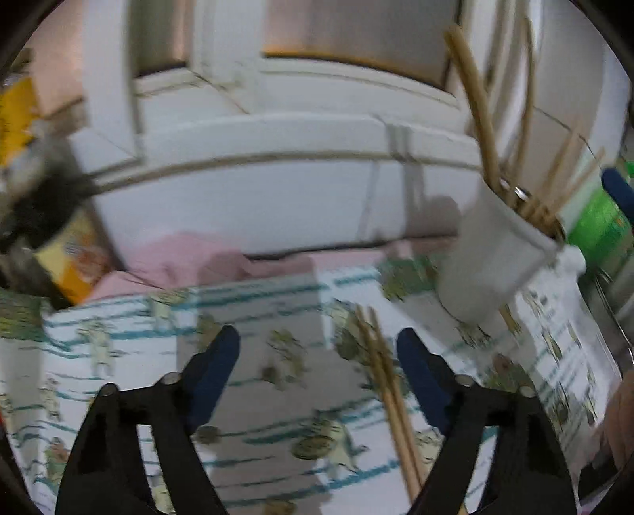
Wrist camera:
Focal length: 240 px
I want to know how far point (489, 276) is from the white cup at (487, 262). Use m. Answer: 0.013 metres
What's the depth to the white cup at (487, 262), in m? Answer: 0.147 metres
Work out how much farther the white sill at (277, 131) lies from the camera than the cartoon-cat cloth at (277, 396) does. Use m. Answer: 0.022 metres
Could you tell me how far apart the white sill at (277, 131) and point (490, 331) really are, in m? Answer: 0.264 metres
